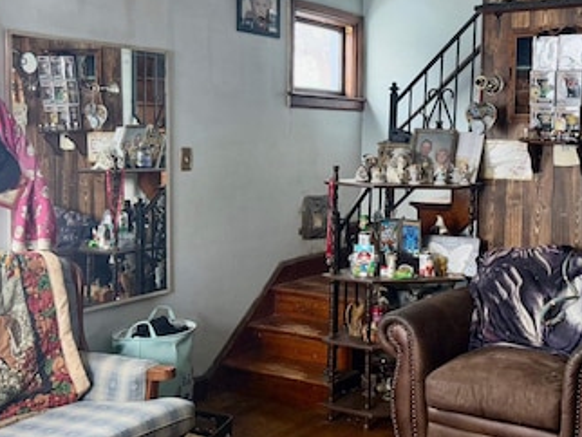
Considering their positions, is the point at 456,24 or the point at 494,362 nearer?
the point at 494,362

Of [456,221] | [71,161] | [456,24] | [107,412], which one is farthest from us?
[456,24]

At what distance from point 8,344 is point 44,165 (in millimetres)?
858

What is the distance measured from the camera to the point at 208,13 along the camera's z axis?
427 cm

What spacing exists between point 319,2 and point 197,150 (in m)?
1.51

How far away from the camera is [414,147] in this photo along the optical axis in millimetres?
4128

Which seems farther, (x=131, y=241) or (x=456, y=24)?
(x=456, y=24)

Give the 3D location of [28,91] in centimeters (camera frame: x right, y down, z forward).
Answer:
(-112, -55, 344)

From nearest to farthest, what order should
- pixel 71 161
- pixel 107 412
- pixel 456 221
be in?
pixel 107 412 → pixel 71 161 → pixel 456 221

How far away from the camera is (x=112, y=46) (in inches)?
148

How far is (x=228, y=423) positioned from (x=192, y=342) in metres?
0.82

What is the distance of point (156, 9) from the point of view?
398 cm

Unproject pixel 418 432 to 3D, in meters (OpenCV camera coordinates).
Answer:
(0.54, 0.90, 3.28)

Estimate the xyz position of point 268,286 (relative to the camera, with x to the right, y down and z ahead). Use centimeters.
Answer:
(-13, 41, 484)

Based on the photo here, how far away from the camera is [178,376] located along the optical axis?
12.0 feet

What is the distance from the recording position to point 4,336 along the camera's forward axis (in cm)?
305

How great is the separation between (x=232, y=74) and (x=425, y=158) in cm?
123

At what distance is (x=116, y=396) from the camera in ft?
10.2

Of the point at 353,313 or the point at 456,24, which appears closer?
the point at 353,313

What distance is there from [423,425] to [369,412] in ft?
2.01

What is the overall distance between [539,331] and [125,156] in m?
2.14

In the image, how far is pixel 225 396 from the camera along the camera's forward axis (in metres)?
4.43

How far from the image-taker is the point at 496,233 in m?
4.06
